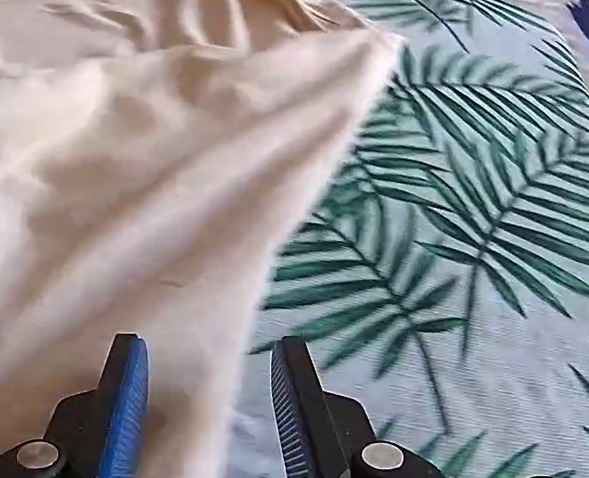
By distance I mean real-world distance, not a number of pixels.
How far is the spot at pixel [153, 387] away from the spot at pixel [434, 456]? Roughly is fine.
8 cm

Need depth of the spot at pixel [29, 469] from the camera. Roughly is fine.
7 cm

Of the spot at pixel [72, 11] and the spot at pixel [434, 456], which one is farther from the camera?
The spot at pixel [72, 11]

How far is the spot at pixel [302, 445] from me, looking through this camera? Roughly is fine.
9 cm

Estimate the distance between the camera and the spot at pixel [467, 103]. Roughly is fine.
25 cm

